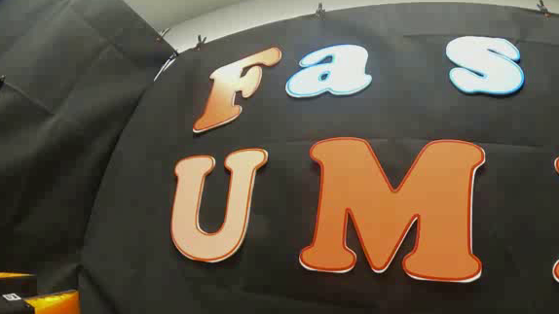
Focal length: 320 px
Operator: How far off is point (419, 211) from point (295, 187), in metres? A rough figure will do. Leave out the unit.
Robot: 0.27
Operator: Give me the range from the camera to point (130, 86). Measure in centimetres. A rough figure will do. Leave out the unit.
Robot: 130
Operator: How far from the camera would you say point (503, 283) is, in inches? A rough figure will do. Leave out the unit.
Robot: 15
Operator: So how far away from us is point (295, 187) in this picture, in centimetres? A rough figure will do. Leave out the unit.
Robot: 69
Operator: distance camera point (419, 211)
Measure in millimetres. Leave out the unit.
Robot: 528
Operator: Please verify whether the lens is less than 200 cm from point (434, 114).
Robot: yes
